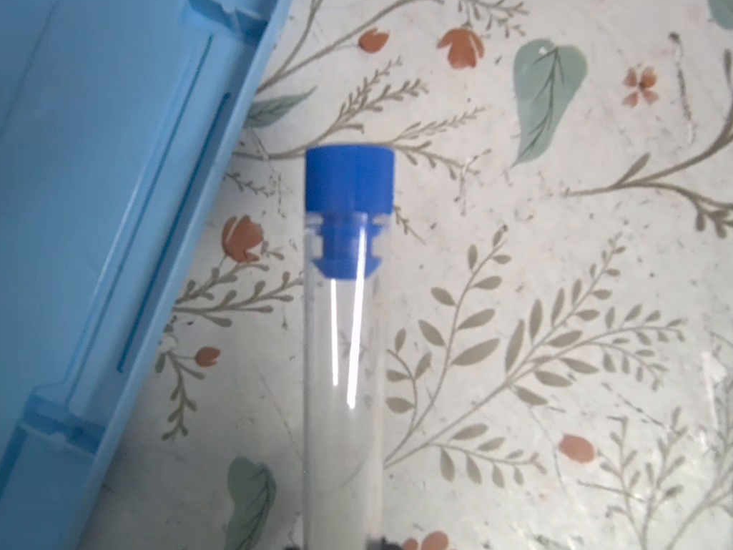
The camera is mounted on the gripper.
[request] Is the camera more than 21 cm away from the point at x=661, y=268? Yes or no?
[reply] No.
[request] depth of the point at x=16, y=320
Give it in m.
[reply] The point at x=16, y=320 sits about 0.117 m away.
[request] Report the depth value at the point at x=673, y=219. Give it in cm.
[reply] Estimated at 13.5 cm.
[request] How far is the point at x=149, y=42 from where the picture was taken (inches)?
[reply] 5.0 in or so.
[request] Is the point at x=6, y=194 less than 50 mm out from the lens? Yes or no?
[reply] No.
